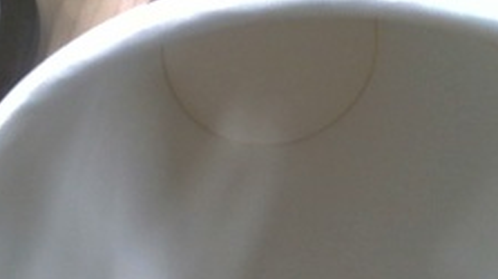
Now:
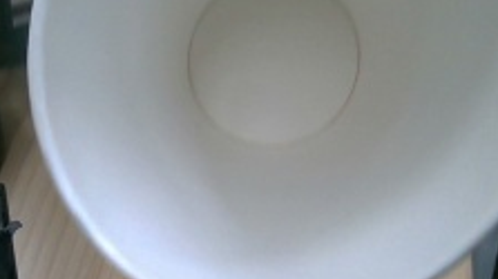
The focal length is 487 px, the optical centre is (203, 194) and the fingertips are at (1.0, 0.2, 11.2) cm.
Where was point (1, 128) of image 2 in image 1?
[40, 12]
